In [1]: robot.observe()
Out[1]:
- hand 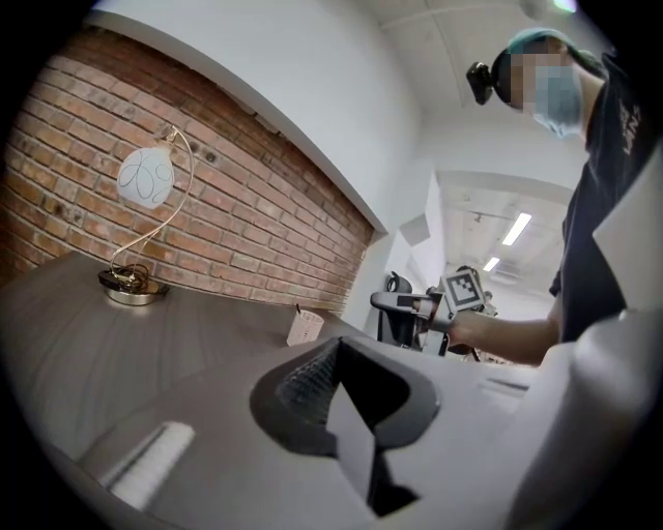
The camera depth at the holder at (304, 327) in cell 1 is 41.4 cm.
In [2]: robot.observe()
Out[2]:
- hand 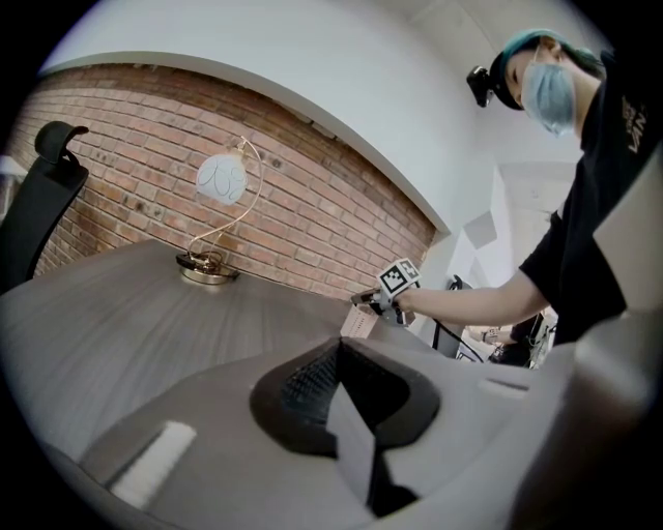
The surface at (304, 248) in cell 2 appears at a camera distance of 65.4 cm.
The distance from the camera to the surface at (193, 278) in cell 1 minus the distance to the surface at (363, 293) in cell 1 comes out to -64.7 cm.
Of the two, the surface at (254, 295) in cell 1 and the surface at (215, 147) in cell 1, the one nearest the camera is the surface at (215, 147) in cell 1.
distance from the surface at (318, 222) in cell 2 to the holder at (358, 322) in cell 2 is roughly 43.5 cm
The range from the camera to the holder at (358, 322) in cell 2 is 42.6 cm.
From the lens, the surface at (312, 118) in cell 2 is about 47.9 cm away.
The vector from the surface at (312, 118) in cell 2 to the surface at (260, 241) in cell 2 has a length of 53.3 cm.
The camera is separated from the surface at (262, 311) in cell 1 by 56.2 cm.
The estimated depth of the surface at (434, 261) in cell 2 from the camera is 94.3 cm.
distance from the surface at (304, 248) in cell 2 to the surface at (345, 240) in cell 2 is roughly 20.1 cm
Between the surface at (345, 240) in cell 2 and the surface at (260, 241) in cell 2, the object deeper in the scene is the surface at (345, 240) in cell 2.
